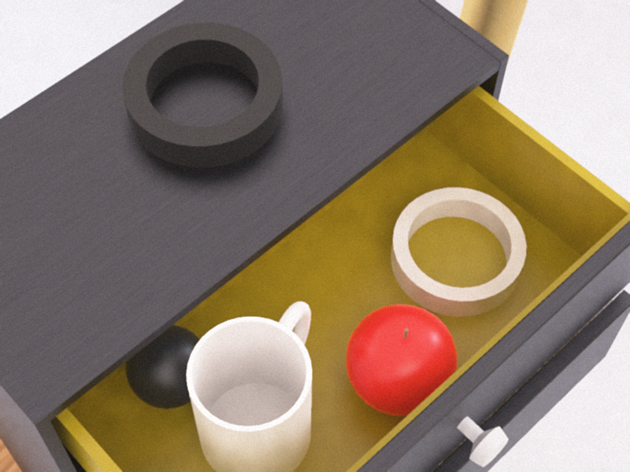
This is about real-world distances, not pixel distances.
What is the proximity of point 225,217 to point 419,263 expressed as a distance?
0.178 m

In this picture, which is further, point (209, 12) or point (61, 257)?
point (209, 12)

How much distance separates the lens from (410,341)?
704 mm

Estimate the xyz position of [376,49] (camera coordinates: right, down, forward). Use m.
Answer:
(0.044, -0.134, 0.781)

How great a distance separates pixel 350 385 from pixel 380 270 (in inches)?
3.80

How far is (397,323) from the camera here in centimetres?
71.2

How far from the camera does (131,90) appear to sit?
2.390 ft

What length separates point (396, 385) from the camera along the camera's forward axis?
2.300ft

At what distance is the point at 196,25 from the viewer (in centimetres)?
75.9

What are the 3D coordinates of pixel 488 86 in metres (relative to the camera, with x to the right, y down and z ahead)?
(0.128, -0.111, 0.804)

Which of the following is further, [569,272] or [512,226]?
[512,226]

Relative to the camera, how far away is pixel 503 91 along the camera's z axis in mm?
2388

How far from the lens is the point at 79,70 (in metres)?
0.768

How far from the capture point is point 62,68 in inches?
95.00

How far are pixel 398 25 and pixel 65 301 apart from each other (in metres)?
0.314

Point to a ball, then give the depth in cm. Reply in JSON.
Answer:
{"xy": [163, 369], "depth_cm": 71.0}

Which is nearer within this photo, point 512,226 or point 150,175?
point 150,175

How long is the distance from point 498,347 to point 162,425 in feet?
0.781
